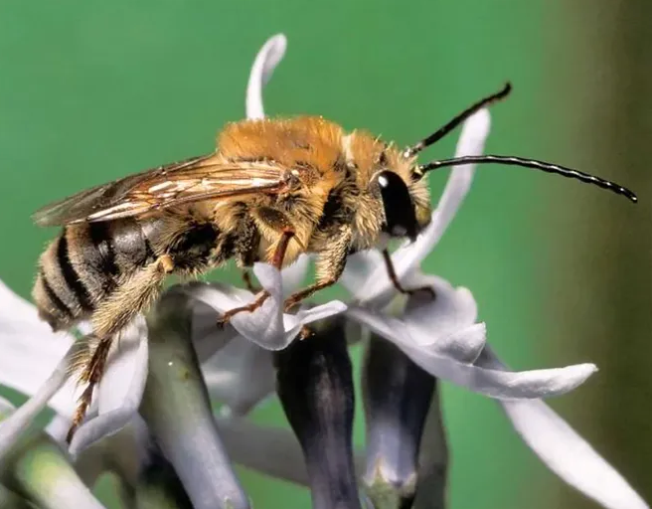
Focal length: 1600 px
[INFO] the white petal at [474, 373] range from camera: 35 millimeters
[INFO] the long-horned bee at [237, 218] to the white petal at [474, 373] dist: 8 millimeters
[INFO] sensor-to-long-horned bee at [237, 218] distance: 40 millimeters
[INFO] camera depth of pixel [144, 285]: 38 millimeters
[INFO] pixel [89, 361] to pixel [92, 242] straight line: 4 millimeters
